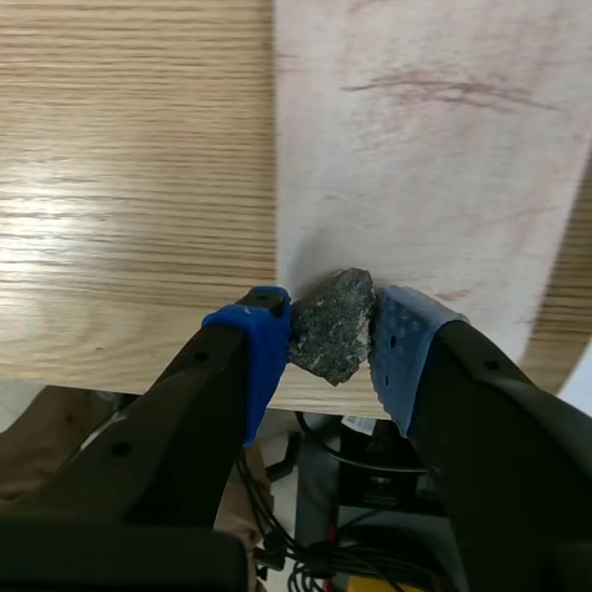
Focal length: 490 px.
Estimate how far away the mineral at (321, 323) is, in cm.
14.2
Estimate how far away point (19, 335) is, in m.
0.16
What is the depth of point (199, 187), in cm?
12.6
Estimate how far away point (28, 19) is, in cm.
10.9
